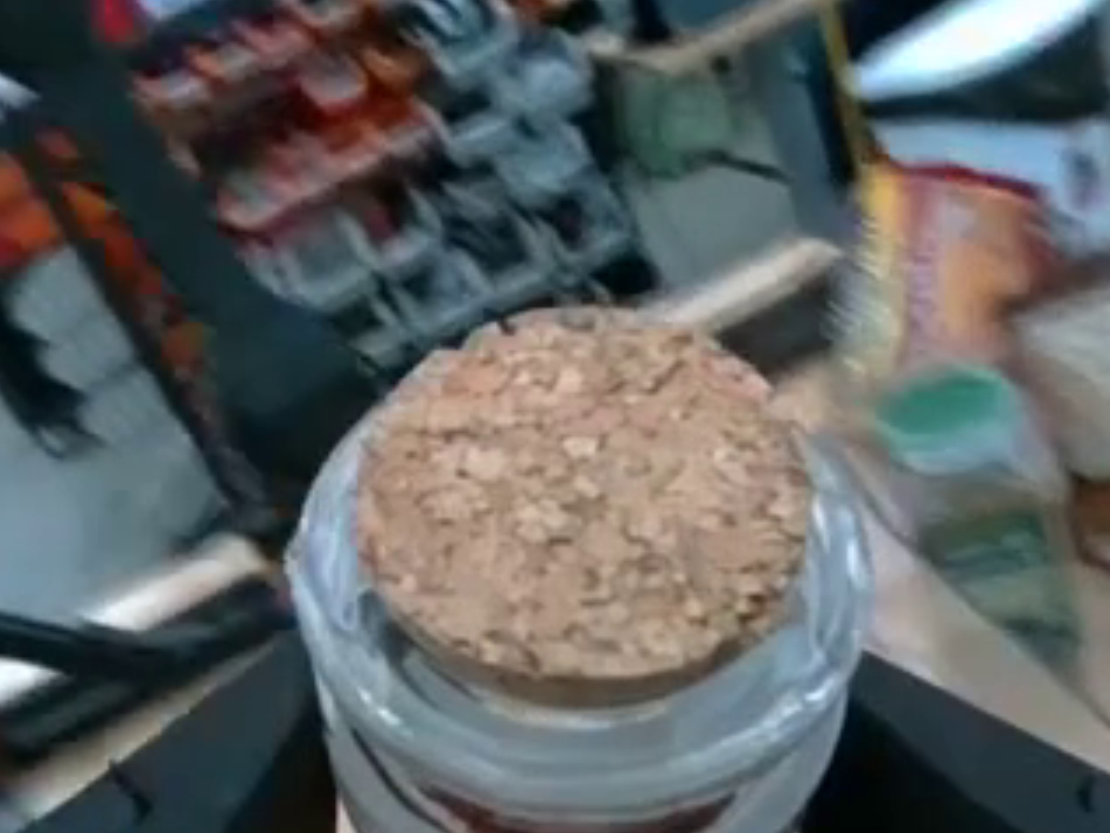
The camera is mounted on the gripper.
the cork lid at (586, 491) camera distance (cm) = 7.5
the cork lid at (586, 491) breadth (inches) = 1.2
